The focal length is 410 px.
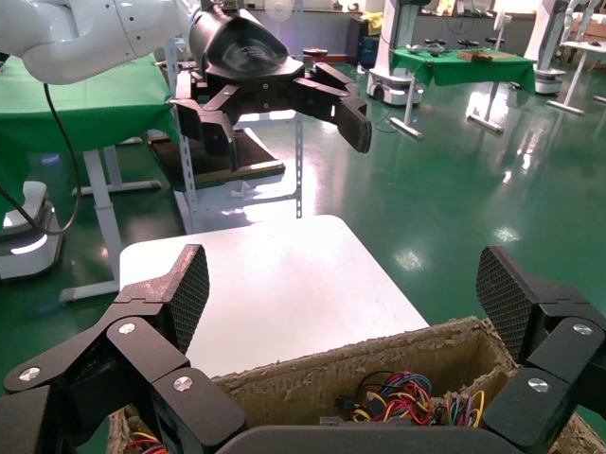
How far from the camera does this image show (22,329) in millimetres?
1580

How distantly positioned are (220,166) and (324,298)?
3.824 ft

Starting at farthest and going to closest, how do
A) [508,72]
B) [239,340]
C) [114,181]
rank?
[508,72], [114,181], [239,340]

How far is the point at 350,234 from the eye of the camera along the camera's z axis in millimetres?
1067

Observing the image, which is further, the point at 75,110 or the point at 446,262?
the point at 446,262

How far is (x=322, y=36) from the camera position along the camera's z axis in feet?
18.560

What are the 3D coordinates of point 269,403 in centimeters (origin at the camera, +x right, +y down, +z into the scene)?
(-3.3, 17.6, 41.0)

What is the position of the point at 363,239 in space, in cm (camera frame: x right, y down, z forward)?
(34.3, 7.3, 234.0)

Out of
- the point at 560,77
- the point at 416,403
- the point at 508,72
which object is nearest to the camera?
the point at 416,403

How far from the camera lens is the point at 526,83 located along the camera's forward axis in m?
3.576

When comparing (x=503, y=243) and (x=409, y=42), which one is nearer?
(x=503, y=243)

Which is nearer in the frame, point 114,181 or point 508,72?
point 114,181

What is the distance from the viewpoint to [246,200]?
68.84 inches

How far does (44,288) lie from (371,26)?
5.226m

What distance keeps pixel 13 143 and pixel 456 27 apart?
693.2 cm

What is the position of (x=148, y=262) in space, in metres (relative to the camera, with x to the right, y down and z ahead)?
(-0.353, 0.082, 0.953)

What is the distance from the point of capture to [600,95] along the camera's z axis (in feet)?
17.084

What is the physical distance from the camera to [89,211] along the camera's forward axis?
7.548ft

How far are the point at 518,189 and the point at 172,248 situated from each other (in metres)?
2.640

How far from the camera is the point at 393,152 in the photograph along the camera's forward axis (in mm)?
3379

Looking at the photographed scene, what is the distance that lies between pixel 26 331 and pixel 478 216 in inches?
94.23

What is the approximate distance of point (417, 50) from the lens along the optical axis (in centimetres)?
356.2

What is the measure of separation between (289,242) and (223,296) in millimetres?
235
